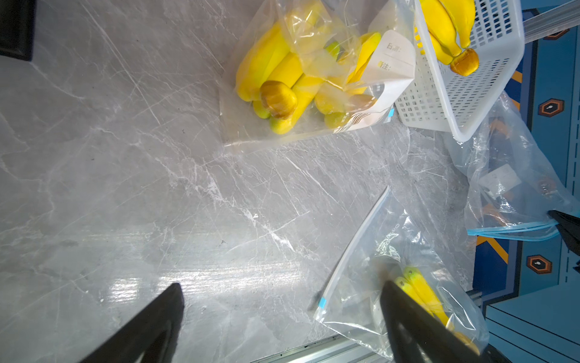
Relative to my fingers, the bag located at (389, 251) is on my right.
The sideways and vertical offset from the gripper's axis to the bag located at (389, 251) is 8.6 in right and 9.0 in down.
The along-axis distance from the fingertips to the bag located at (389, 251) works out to 9.8 in.
